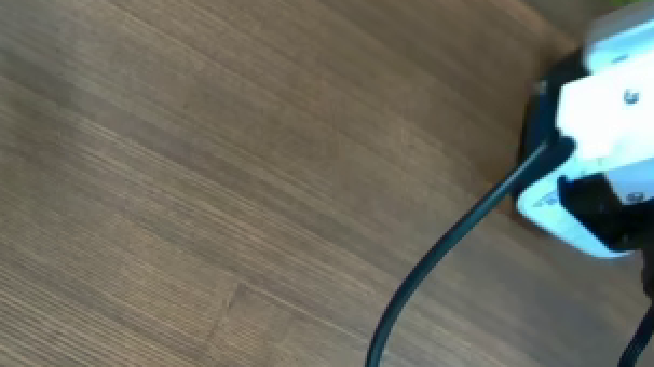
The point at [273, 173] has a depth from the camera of 41.3 cm.
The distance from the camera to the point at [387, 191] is 44.9 cm.
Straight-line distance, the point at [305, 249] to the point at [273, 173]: 4.8 cm.
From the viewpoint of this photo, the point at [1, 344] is 32.3 cm away.
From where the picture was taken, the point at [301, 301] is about 40.6 cm away.
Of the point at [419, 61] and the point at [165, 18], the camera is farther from the point at [419, 61].
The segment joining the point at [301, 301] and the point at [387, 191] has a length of 9.1 cm.
